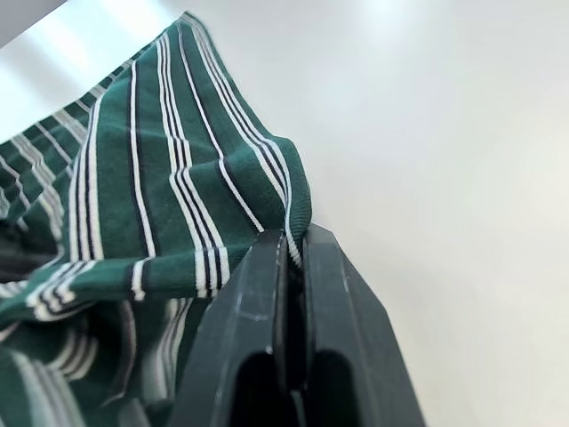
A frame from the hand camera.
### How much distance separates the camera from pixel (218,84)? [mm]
~191 millimetres

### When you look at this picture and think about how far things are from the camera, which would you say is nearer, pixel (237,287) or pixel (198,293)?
Pixel (237,287)

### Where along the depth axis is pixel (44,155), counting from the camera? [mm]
~218 millimetres

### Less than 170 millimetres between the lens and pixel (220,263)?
Yep

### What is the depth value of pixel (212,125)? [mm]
~164 millimetres

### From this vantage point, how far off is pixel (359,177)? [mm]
~114 millimetres

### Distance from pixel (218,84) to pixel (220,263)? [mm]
~151 millimetres

